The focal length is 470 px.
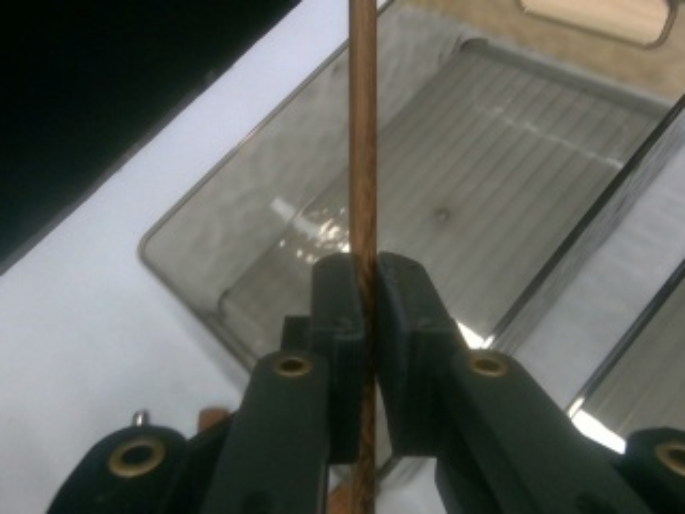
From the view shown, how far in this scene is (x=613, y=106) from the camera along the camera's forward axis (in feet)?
0.91

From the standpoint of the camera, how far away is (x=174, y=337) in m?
0.28

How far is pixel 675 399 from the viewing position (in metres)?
0.20

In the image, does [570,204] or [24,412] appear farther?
[24,412]

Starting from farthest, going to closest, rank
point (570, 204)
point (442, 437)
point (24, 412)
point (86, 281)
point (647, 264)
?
point (86, 281) > point (24, 412) > point (570, 204) > point (647, 264) > point (442, 437)

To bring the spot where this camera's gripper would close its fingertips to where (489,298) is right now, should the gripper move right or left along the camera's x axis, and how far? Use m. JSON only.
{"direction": "right", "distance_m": 0.071}

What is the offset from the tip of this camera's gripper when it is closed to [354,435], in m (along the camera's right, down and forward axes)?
(-0.002, 0.021, -0.040)

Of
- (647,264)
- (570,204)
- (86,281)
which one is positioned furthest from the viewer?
(86,281)

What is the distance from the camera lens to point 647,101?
27.1 cm

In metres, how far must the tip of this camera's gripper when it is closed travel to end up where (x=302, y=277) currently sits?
0.17

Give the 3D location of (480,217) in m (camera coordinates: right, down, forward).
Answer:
(0.077, -0.022, 0.264)

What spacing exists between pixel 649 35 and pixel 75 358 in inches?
14.95

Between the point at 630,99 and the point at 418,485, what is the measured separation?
243mm

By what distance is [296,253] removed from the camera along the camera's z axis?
284 millimetres

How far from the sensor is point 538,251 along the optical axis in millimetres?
247

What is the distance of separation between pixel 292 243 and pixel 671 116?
195 millimetres

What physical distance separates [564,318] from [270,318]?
6.07 inches

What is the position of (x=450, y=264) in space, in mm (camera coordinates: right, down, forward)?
(58, 4, 256)

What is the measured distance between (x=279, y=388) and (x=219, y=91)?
0.36 m

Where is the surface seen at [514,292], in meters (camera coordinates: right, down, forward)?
(0.087, 0.018, 0.240)

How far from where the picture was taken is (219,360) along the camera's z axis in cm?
26.6

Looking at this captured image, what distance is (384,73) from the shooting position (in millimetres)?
287

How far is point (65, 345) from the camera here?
29.7cm

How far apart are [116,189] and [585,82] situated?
1.097ft

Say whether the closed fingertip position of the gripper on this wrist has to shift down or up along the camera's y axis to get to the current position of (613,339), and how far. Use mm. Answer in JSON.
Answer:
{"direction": "down", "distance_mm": 32}

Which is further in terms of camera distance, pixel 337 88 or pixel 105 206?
pixel 105 206
